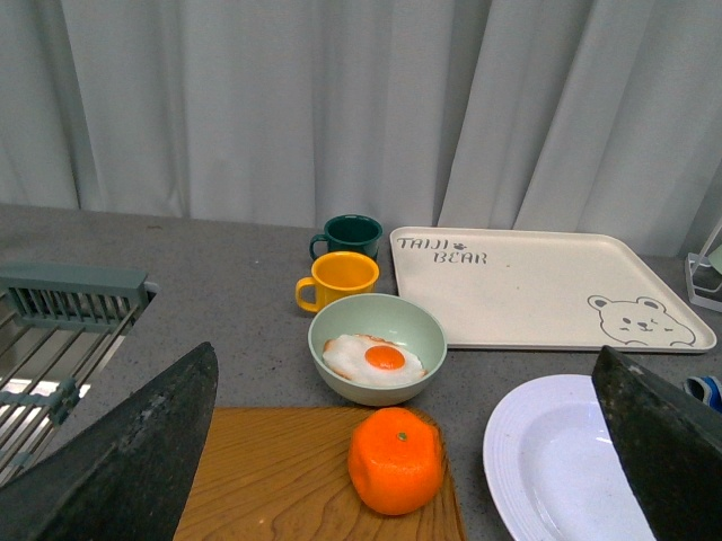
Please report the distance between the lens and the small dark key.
no small dark key visible
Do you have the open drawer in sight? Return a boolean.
false
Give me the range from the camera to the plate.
15.4 inches
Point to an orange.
(396, 460)
